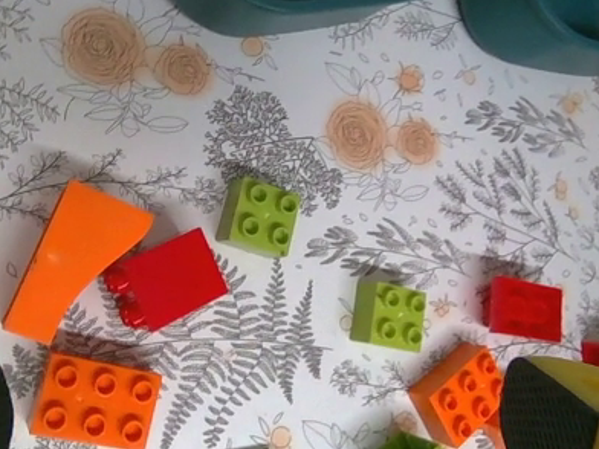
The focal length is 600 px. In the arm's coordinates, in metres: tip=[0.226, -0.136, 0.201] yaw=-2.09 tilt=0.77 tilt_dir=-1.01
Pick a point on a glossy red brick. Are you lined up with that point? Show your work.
Glossy red brick: at (162, 283)
Spot straight below the gripper: (74, 331)
Error right in the picture: about 0.031 m
Error up in the picture: about 0.021 m
Picture right, in the arm's axes = (cos(yaw), sin(yaw)) = (cos(-2.09), sin(-2.09)) = (-0.496, -0.868)
Picture up, in the arm's axes = (-sin(yaw), cos(yaw)) = (0.868, -0.496)
Move = error right * picture right + error up * picture up = 0.031 * (-0.496, -0.868) + 0.021 * (0.868, -0.496) = (0.003, -0.037) m
Target = tip + move = (0.226, -0.136) + (0.003, -0.037) = (0.229, -0.173) m
Length of the move = sqrt(0.003^2 + (-0.037)^2) = 0.037 m
Lined up (within 0.02 m)? 0.037 >= 0.02, so no
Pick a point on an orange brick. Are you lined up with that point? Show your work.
Orange brick: at (93, 403)
Spot straight below the gripper: (74, 331)
Error right in the picture: about 0.006 m
Error up in the picture: about -0.028 m
Picture right, in the arm's axes = (cos(yaw), sin(yaw)) = (cos(-2.09), sin(-2.09)) = (-0.496, -0.868)
Picture up, in the arm's axes = (-sin(yaw), cos(yaw)) = (0.868, -0.496)
Move = error right * picture right + error up * picture up = 0.006 * (-0.496, -0.868) + (-0.028) * (0.868, -0.496) = (-0.027, 0.009) m
Target = tip + move = (0.226, -0.136) + (-0.027, 0.009) = (0.199, -0.127) m
Length of the move = sqrt((-0.027)^2 + 0.009^2) = 0.028 m
Lined up (within 0.02 m)? 0.028 >= 0.02, so no
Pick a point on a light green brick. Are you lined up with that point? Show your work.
Light green brick: at (388, 312)
Spot straight below the gripper: (74, 331)
Error right in the picture: about 0.153 m
Error up in the picture: about 0.006 m
Picture right, in the arm's axes = (cos(yaw), sin(yaw)) = (cos(-2.09), sin(-2.09)) = (-0.496, -0.868)
Picture up, in the arm's axes = (-sin(yaw), cos(yaw)) = (0.868, -0.496)
Move = error right * picture right + error up * picture up = 0.153 * (-0.496, -0.868) + 0.006 * (0.868, -0.496) = (-0.071, -0.136) m
Target = tip + move = (0.226, -0.136) + (-0.071, -0.136) = (0.155, -0.272) m
Length of the move = sqrt((-0.071)^2 + (-0.136)^2) = 0.153 m
Lined up (within 0.02 m)? 0.153 >= 0.02, so no
